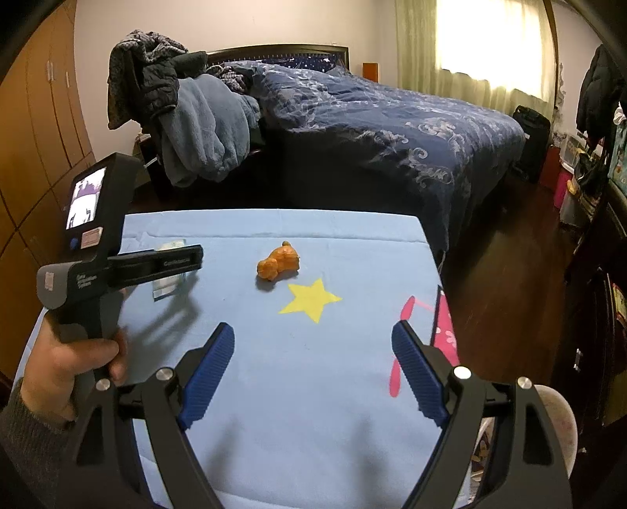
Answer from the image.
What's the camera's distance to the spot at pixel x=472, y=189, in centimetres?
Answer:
56.7 cm.
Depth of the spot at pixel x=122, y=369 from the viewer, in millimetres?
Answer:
137 mm.
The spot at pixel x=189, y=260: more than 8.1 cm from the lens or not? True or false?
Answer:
True.
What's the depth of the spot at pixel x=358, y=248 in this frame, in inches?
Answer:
10.3 in.
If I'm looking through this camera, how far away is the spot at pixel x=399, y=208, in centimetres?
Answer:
49.2 cm.
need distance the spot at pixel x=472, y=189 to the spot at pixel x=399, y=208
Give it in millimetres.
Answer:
296 mm.
